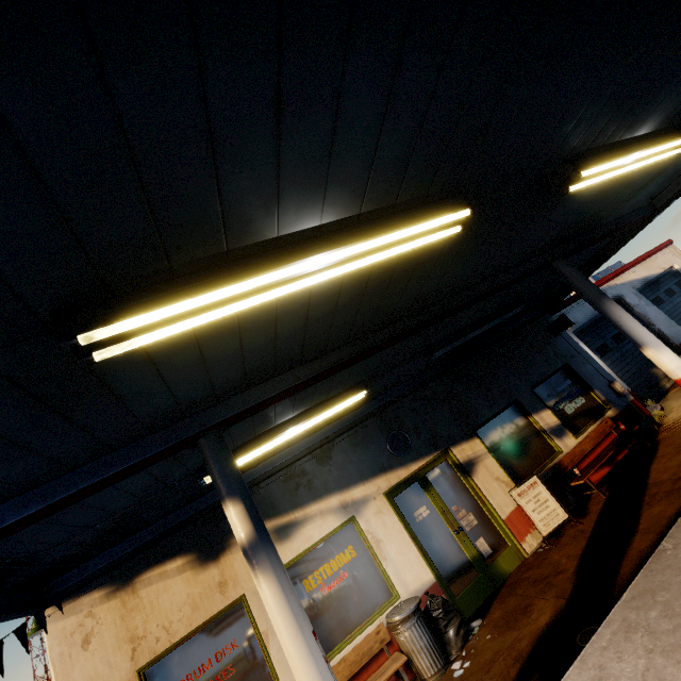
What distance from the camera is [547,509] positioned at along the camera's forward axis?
23.2 feet

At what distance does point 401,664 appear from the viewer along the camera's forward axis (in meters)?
5.23

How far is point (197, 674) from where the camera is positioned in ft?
17.4

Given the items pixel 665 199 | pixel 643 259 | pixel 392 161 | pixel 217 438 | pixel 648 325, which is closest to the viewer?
pixel 392 161

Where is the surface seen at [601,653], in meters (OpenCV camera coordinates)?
(2.70, 3.24, 3.52)

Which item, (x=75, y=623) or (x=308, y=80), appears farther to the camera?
(x=75, y=623)

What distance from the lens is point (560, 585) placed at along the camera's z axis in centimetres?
540

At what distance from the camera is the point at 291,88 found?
1.51 m

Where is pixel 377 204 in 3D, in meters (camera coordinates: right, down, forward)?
(0.27, -0.98, 2.47)

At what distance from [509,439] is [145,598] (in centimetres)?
801

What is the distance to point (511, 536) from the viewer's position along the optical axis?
7113mm

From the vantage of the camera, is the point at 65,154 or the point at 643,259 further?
the point at 643,259

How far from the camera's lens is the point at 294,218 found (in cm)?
213

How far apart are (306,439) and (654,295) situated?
51.5ft

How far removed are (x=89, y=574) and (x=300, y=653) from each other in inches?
187

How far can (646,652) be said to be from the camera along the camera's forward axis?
10.6ft

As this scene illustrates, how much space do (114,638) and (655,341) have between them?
9.58 meters

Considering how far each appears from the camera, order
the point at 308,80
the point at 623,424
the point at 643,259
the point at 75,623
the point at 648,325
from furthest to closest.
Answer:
the point at 643,259, the point at 648,325, the point at 623,424, the point at 75,623, the point at 308,80

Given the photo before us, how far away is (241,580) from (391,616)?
262cm

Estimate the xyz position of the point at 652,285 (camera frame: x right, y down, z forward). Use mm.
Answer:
(13099, -2298, 14281)

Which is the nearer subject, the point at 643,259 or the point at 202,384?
the point at 202,384

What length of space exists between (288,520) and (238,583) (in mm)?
1253

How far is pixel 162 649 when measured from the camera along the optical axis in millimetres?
5328
